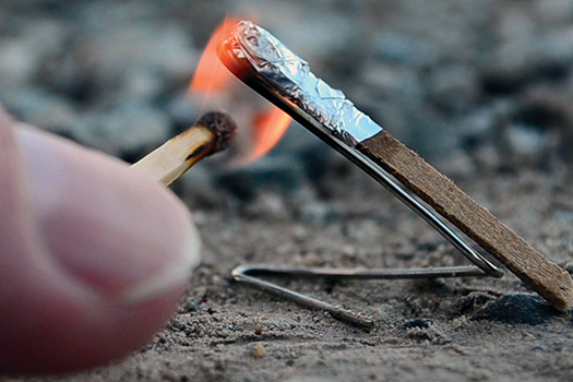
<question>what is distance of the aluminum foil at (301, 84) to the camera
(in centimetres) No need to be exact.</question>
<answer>Around 8 cm.</answer>
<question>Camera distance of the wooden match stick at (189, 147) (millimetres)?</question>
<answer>Around 82 mm.</answer>
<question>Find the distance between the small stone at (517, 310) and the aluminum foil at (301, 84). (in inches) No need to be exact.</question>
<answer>Around 1 in.</answer>
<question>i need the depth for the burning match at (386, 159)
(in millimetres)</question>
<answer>Around 84 mm.</answer>
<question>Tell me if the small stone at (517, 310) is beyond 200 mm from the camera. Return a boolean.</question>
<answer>False</answer>
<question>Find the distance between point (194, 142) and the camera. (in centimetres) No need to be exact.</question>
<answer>Around 8 cm.</answer>
